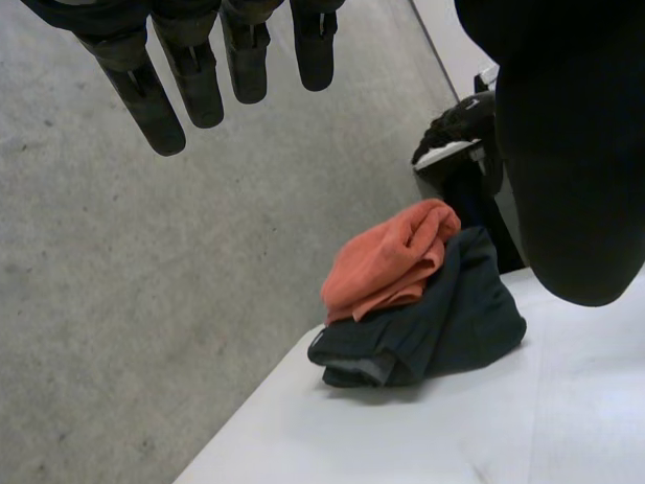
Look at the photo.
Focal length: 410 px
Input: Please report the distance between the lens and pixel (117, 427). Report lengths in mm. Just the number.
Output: 614
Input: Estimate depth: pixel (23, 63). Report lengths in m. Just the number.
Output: 0.676
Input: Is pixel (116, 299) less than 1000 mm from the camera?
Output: Yep.
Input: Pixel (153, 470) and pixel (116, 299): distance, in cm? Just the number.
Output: 27.4
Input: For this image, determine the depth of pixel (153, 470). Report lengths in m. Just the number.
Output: 0.630
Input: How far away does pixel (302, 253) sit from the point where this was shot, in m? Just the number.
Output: 1.044
